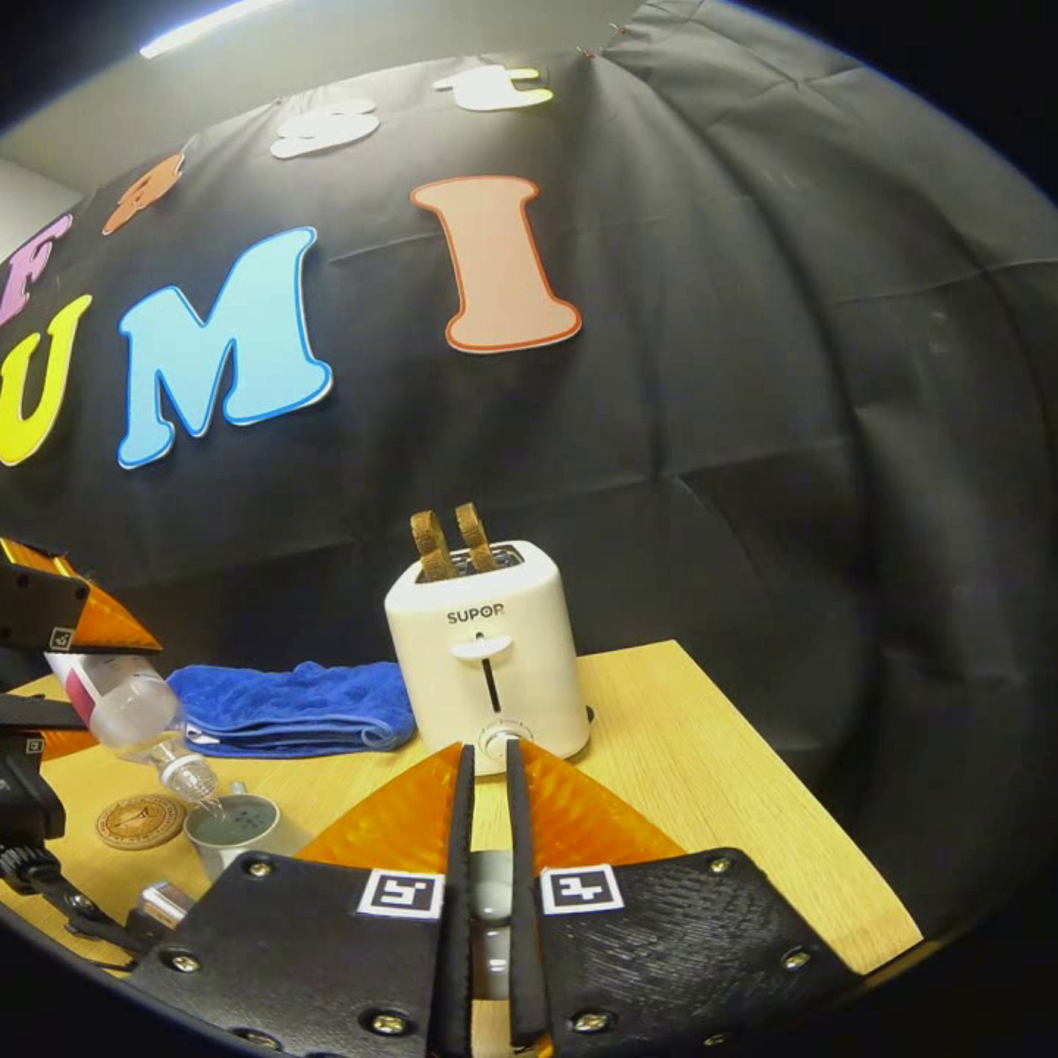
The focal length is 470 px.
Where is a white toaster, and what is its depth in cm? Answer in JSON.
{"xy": [478, 622], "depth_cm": 28.0}
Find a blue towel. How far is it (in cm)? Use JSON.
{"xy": [315, 710], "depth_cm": 38.9}
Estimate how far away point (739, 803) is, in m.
0.212
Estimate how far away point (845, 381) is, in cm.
33.7
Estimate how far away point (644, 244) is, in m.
0.456
